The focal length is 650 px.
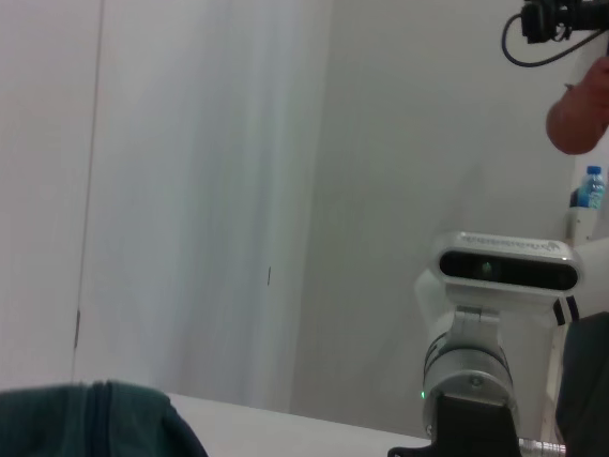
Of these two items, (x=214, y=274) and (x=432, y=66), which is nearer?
(x=214, y=274)

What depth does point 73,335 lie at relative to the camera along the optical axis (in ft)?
2.405

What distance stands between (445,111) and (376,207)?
31.8 centimetres

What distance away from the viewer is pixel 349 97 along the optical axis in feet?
5.991

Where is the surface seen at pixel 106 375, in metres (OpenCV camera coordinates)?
(-0.248, 0.184, 0.815)

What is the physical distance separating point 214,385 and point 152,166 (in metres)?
0.501

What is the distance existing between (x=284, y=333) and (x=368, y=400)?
331mm

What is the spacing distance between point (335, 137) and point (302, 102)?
265 millimetres

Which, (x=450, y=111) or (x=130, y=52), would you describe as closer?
(x=130, y=52)

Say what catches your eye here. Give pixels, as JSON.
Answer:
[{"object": "person", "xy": [600, 98]}]

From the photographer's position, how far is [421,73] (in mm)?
1799

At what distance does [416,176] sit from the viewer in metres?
1.806

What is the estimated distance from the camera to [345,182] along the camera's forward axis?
183.3cm

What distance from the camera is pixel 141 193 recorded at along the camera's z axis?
85.4cm

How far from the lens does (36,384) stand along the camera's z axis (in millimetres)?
675

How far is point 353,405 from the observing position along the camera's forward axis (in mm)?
1808

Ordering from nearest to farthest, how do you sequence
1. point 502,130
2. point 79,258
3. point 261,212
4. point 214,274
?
point 79,258, point 214,274, point 261,212, point 502,130

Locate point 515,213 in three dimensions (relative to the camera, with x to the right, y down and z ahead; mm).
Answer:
(564, -40, 1766)
